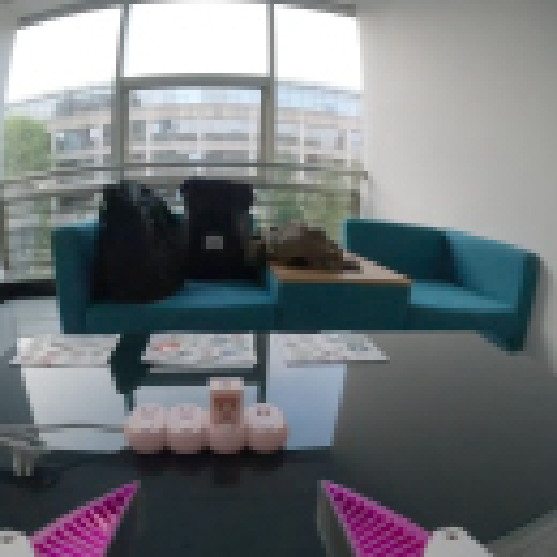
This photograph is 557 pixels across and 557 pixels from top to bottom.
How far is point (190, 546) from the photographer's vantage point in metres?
0.26

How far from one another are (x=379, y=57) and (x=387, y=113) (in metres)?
0.56

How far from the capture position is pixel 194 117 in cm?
306.4

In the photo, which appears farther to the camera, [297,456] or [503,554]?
[297,456]

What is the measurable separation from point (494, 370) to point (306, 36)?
340.1 cm

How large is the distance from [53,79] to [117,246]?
9.484 ft

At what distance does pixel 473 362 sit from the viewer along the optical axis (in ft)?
2.39

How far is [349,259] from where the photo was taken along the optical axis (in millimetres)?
1392

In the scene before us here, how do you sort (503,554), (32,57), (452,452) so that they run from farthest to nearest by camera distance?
(32,57) > (452,452) > (503,554)

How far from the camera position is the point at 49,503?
0.28m

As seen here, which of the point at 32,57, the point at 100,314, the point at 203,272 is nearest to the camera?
the point at 100,314

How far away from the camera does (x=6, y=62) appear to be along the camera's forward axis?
238.6 centimetres

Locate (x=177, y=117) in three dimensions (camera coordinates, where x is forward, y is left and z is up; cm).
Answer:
(303.6, 82.8, 146.0)

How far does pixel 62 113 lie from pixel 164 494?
352.0 cm

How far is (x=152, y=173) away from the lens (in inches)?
118.89

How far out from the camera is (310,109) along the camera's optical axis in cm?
315.5

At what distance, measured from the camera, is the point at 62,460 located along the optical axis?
0.35 m

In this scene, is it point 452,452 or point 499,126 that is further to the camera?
point 499,126

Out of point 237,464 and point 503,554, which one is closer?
point 503,554

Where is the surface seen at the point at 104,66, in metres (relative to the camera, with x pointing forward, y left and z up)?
(2.758, 1.458, 2.037)

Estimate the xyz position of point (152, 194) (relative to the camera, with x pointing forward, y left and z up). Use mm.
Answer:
(1399, 483, 343)

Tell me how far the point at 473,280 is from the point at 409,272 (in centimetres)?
35.8

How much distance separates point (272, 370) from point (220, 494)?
310 millimetres
